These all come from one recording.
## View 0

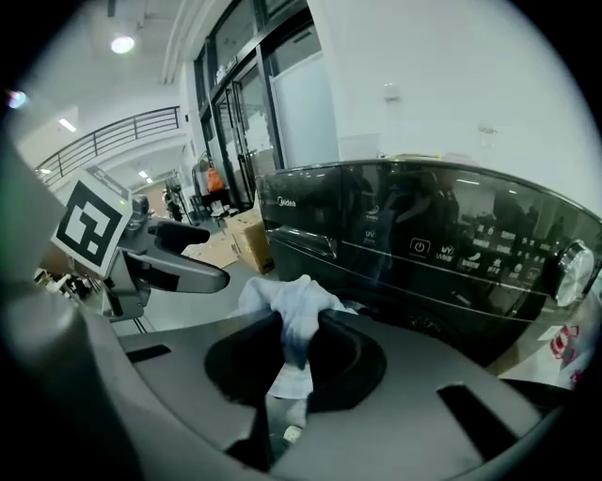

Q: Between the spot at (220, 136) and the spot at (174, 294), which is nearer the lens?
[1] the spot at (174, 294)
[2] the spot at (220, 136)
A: 1
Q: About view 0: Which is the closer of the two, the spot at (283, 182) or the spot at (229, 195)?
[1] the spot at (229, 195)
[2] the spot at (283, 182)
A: 2
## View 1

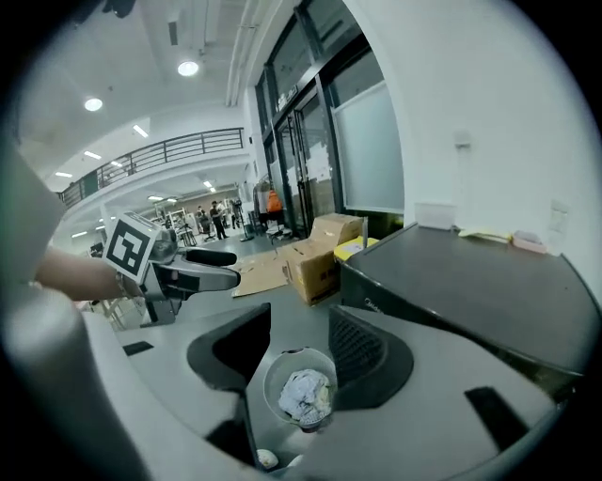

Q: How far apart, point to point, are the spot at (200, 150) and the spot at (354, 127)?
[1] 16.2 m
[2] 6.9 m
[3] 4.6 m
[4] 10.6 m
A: 3
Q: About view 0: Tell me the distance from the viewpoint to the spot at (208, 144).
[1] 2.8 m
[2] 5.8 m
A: 1
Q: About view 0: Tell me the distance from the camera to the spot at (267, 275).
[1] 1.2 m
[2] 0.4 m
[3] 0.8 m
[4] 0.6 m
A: 1
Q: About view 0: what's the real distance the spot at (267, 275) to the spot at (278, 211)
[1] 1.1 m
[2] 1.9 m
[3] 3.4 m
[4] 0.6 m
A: 1
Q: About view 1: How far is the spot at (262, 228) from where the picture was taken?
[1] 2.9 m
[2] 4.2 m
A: 2
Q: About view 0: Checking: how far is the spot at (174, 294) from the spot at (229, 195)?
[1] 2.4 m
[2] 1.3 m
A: 1
